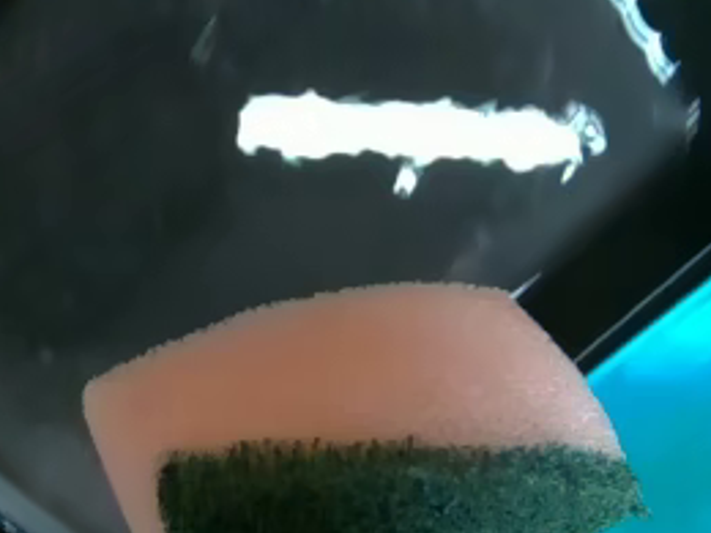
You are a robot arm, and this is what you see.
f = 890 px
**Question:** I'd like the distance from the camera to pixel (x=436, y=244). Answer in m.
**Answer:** Roughly 0.283 meters

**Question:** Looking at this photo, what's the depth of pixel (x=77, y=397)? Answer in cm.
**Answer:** Roughly 27.3 centimeters

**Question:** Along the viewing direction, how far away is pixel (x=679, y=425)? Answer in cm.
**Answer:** Roughly 32.1 centimeters

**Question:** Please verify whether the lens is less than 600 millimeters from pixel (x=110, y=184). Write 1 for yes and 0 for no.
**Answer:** 1

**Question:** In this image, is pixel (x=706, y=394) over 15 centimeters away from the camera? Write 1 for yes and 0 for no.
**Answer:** 1

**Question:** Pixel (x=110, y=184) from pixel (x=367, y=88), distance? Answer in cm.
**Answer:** Roughly 8.0 centimeters

